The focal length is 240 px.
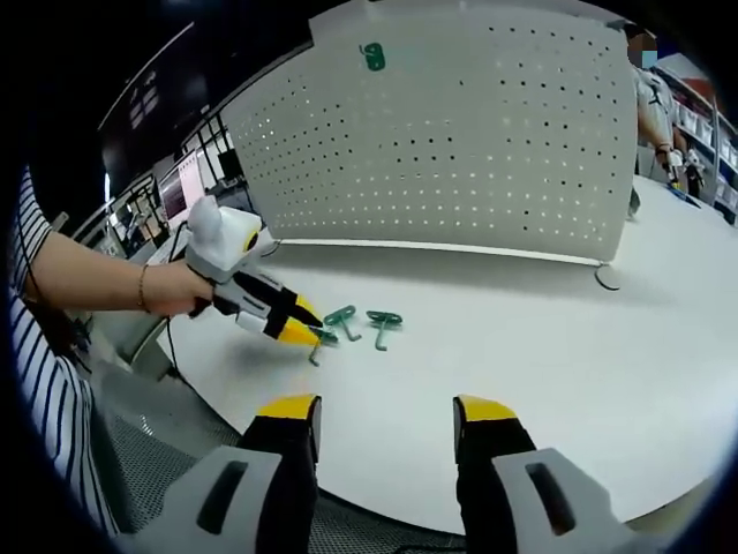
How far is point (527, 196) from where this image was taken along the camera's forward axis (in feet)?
0.903

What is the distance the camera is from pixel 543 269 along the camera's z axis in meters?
0.306

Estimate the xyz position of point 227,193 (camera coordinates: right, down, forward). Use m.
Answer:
(-1.874, -1.076, 2.344)

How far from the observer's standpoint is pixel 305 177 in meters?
0.400

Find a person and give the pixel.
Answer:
(660, 104)

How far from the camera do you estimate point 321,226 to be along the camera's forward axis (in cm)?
46.9

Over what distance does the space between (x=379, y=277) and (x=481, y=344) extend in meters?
0.186

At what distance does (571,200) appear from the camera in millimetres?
244

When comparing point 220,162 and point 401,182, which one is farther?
point 220,162

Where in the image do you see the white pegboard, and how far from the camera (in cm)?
(461, 150), 27.3 cm

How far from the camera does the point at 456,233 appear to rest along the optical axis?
1.194ft

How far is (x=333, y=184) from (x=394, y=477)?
1.372 feet

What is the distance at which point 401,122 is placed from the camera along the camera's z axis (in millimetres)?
277

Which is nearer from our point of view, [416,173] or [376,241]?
[416,173]

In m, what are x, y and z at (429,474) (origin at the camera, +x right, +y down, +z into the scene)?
(0.038, 0.161, 0.155)

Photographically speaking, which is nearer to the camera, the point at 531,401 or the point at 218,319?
the point at 531,401

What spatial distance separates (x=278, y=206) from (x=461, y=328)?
1.444ft

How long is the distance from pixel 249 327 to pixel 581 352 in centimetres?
36.5

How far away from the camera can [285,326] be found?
0.249 m
